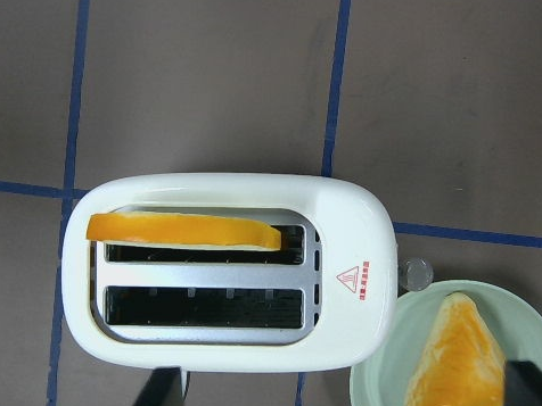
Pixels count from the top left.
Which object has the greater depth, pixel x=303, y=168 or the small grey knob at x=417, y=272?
Pixel x=303, y=168 is the farther one.
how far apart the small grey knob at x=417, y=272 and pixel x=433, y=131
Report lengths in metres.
The distance is about 0.178 metres.
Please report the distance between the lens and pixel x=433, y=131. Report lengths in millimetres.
487 millimetres from the camera.
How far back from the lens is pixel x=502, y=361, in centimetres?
Looks like 47.3 centimetres.
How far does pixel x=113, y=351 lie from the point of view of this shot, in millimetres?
Estimated at 353 millimetres.
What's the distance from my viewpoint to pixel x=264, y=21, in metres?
Roughly 0.490 metres.
